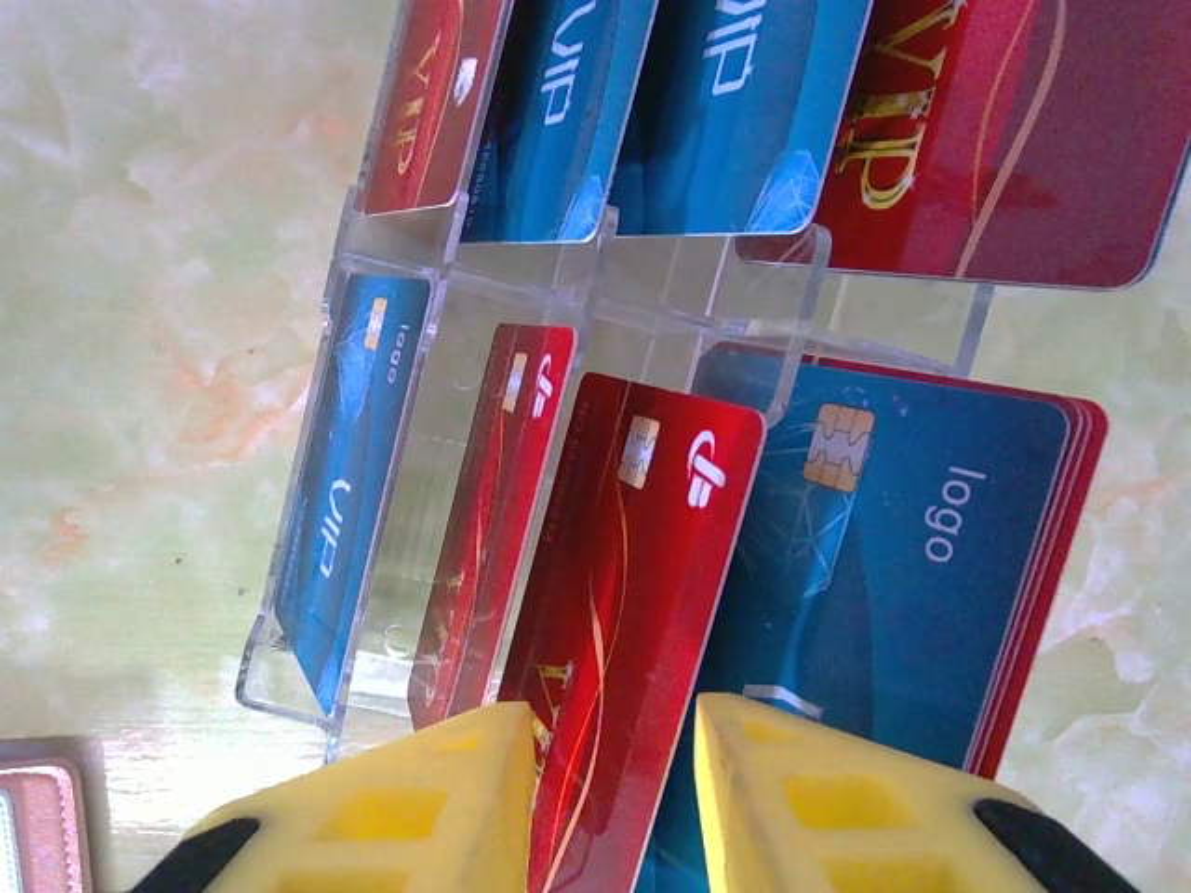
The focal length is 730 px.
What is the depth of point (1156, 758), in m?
0.215
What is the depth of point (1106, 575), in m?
0.206
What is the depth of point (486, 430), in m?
0.143
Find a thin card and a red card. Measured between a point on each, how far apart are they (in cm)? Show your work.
Thin card: pixel (361, 395), depth: about 15.2 cm
Red card: pixel (440, 84), depth: about 14.3 cm
Gap in the image plane: about 6.4 cm
Depth gap = 15.2 - 14.3 = 0.9 cm
Total distance = sqrt(gap in the image plane^2 + depth gap^2) = sqrt(6.4^2 + 0.9^2) = 6.5 cm
